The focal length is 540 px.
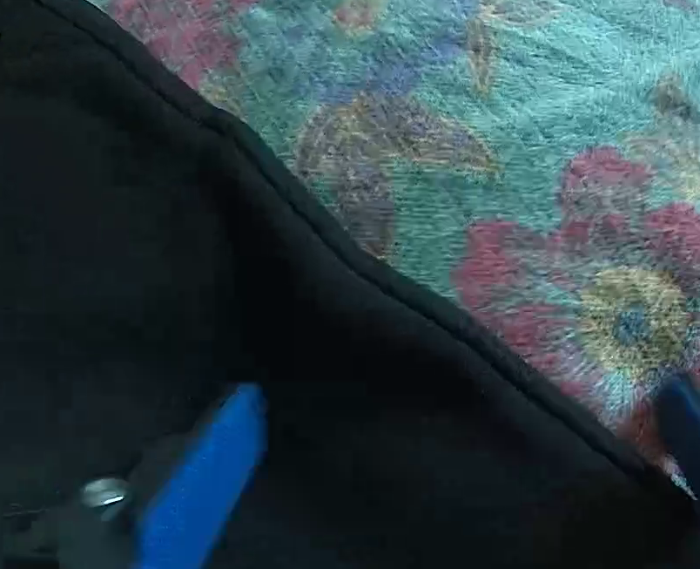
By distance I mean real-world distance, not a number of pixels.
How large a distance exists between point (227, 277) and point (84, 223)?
0.143 ft

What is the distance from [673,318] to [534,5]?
101 mm

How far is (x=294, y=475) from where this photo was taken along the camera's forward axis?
0.390ft

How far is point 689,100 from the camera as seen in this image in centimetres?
12.5

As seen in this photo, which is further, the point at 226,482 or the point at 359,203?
the point at 359,203

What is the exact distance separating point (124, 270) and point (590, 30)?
0.147 m

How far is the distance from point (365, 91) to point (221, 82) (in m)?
0.045

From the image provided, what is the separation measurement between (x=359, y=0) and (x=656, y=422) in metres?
0.146

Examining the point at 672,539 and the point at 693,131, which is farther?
the point at 693,131

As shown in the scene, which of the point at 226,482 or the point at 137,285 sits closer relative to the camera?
the point at 226,482

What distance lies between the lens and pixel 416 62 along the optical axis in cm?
14.3

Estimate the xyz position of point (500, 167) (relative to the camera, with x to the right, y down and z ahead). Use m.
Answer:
(0.038, -0.030, 0.132)

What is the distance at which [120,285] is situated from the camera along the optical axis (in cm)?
12.8

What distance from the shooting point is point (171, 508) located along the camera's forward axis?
0.239ft

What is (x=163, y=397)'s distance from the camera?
0.127 m

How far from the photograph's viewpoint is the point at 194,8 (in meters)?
0.161

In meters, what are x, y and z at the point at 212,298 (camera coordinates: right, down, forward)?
(-0.035, 0.004, 0.131)

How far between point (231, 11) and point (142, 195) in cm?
7.0

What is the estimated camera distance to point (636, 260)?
0.121 metres

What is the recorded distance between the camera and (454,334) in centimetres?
11.4

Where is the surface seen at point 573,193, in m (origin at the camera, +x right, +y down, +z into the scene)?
(0.056, -0.023, 0.127)
